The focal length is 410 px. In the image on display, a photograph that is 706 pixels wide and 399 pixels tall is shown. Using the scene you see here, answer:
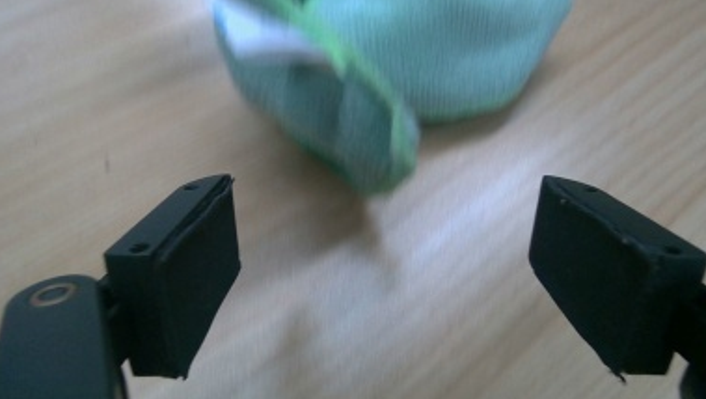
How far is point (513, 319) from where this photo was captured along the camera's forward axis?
0.132m

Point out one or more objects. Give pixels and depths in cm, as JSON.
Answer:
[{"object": "cloth", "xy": [403, 66], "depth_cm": 14.4}]

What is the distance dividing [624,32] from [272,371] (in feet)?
0.726

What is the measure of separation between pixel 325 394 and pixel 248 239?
61mm

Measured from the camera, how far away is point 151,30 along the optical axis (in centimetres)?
21.5

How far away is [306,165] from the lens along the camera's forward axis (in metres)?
0.167

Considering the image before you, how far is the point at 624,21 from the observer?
200mm

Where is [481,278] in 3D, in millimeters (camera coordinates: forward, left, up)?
(139, -45, -28)

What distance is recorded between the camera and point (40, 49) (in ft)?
0.697

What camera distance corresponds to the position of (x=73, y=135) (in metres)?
0.182

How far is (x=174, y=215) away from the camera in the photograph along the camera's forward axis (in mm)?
81

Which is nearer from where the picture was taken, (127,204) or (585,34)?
(127,204)

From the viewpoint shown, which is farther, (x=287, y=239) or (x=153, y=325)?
(x=287, y=239)

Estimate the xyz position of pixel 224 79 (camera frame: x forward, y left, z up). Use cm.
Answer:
(19.4, 6.1, 5.7)

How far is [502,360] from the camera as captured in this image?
12.6 centimetres

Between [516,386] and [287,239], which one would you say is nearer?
[516,386]

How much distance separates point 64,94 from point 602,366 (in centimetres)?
25.0

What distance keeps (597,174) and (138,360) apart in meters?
0.164
